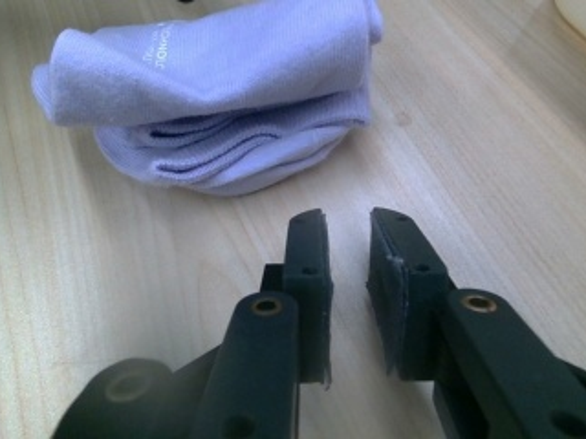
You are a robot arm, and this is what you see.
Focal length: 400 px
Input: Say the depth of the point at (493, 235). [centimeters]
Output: 11.5 centimeters.
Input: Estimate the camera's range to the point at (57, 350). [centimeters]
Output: 12.5 centimeters.
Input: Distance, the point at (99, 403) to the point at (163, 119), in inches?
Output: 3.0 inches.
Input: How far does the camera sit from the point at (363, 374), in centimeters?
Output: 10.6 centimeters.
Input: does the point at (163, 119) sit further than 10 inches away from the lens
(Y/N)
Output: N.
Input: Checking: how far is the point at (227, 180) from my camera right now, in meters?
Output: 0.122 meters.
